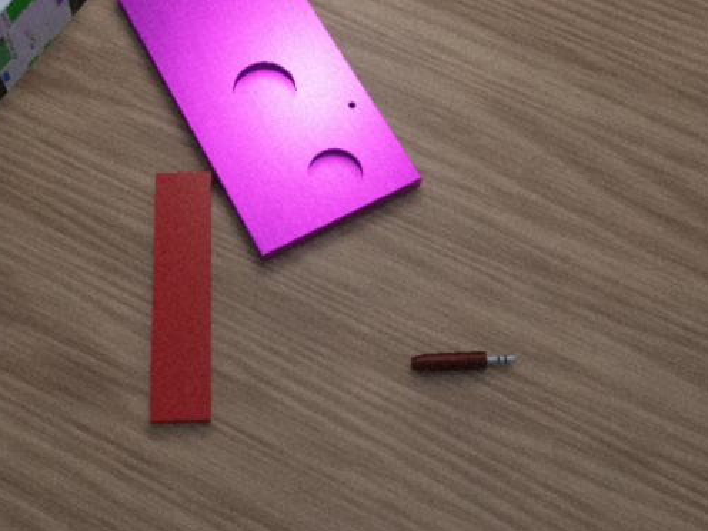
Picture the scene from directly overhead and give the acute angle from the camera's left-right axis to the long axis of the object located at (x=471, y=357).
approximately 4 deg
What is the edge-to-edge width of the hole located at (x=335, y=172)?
approximately 3 centimeters
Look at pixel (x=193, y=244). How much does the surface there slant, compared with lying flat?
approximately 0 deg
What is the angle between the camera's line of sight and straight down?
approximately 21 deg
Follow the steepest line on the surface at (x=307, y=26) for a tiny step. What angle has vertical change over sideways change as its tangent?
approximately 0 deg
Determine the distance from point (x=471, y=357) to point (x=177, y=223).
approximately 16 centimeters
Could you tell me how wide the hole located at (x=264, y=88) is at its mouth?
approximately 3 centimeters
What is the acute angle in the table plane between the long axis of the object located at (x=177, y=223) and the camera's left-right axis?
approximately 87 deg
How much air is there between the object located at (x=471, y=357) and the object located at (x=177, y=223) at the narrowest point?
approximately 9 centimeters
